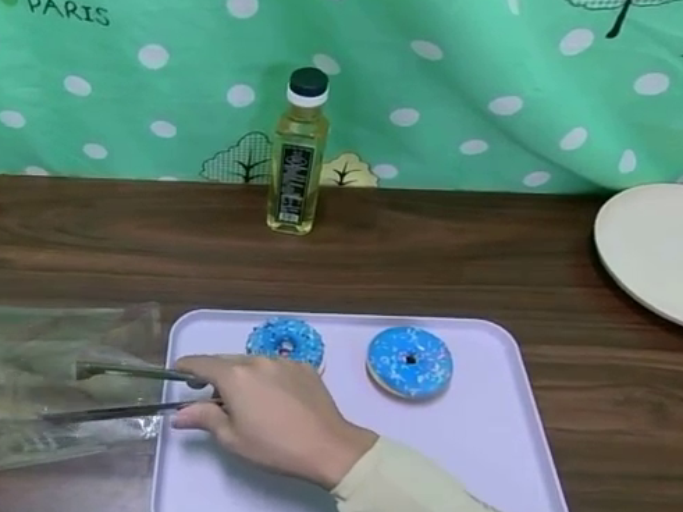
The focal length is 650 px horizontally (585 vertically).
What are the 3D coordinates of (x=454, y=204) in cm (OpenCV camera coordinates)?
(11.8, -6.3, 74.4)

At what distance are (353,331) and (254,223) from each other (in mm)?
188

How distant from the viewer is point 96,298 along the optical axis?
23.33 inches

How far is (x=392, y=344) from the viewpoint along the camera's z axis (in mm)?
575

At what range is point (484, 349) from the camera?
1.984 feet

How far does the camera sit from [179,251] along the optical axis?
645 millimetres

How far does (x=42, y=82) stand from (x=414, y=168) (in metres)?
0.394

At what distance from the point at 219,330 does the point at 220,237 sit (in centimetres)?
13.7

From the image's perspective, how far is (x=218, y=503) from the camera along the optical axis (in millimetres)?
491

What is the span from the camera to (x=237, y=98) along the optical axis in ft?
2.001

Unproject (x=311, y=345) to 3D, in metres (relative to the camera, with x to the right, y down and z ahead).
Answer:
(-0.027, 0.084, 0.564)

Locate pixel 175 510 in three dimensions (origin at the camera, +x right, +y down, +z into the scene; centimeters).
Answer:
(-12.4, 21.2, 48.2)

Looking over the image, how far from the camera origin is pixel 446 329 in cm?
60.9

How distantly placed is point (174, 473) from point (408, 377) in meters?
0.207

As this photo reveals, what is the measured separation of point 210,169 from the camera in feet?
2.270

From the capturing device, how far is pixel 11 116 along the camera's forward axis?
0.604 m
